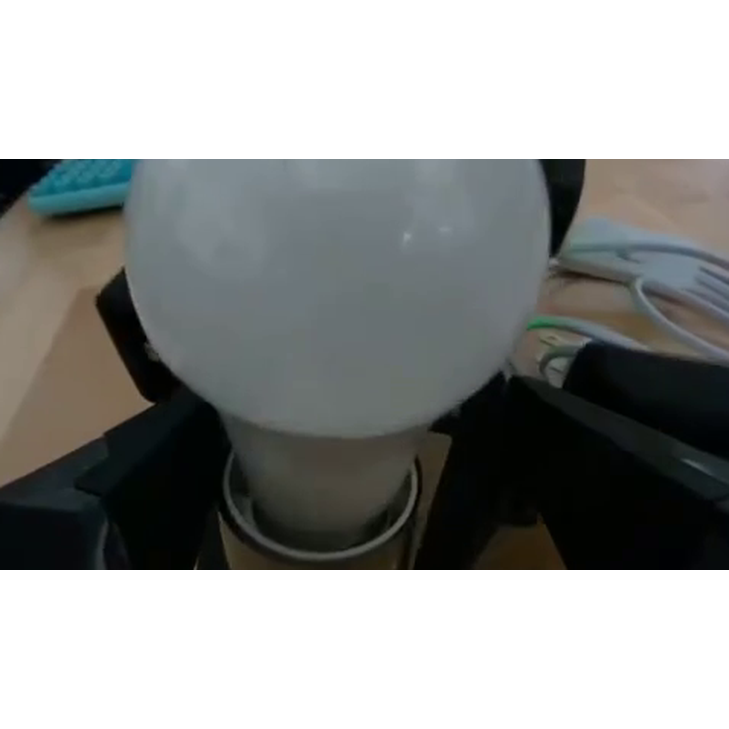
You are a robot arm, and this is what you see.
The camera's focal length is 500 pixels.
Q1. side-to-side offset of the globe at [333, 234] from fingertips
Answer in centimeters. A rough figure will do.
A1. The arm's lateral step to align the jaws with the globe at [333, 234] is 1 cm to the left.

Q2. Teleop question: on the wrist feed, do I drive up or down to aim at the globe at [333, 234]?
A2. In the wrist camera frame, the gripper points at the globe at [333, 234] by going up.

